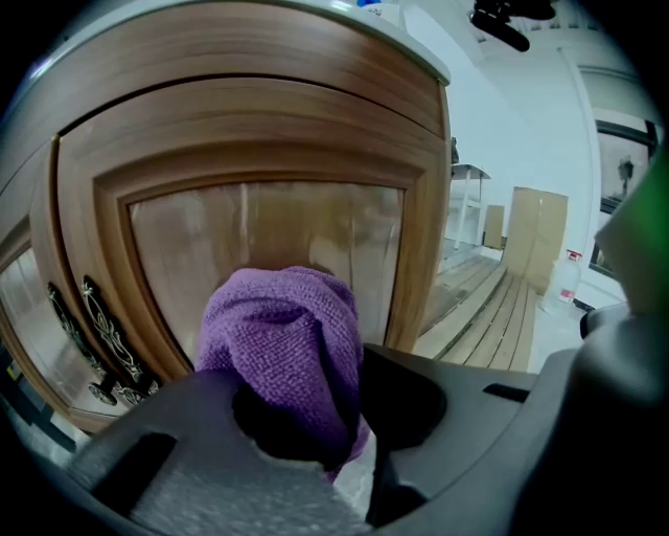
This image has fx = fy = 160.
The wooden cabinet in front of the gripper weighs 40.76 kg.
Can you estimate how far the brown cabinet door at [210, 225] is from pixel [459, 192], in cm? 213.6 cm.
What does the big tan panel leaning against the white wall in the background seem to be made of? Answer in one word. Cardboard
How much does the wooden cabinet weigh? 40.76 kg
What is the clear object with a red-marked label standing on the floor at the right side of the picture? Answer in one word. Bottle
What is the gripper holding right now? It is holding a bunched-up purple cloth.
